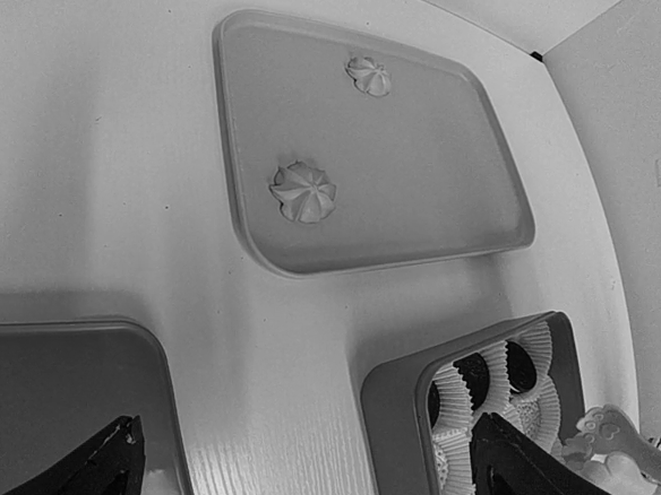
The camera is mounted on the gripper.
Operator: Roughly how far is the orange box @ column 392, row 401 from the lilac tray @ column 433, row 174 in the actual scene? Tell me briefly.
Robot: About 7.8 inches, straight-line.
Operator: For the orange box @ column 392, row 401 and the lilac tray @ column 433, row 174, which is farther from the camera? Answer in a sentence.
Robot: The lilac tray is deeper.
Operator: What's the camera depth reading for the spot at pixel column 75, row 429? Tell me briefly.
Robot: 5.8 inches from the camera.
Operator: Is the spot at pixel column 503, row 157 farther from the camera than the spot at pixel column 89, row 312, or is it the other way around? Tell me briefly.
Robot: Looks like the spot at pixel column 503, row 157.
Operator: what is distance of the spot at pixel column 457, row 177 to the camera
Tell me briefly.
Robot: Roughly 13.3 inches.
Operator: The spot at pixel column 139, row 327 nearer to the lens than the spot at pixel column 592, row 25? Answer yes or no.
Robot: yes
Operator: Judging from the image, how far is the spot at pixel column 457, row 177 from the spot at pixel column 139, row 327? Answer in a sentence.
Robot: It comes to 11.4 inches.
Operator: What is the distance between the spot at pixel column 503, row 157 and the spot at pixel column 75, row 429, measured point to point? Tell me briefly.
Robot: approx 17.5 inches
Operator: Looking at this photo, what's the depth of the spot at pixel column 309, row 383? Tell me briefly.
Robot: Looks like 8.7 inches.
